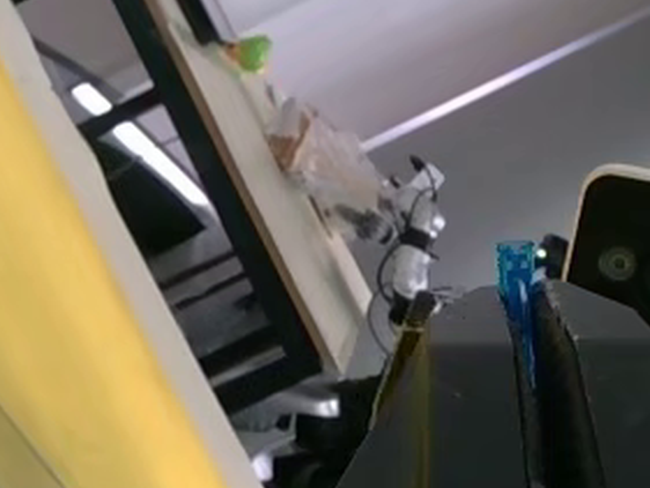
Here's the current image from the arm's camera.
Compute the depth difference, the surface at (188, 75) minus the small teal-blue fuse @ (514, 271).
=> by 126.4 cm
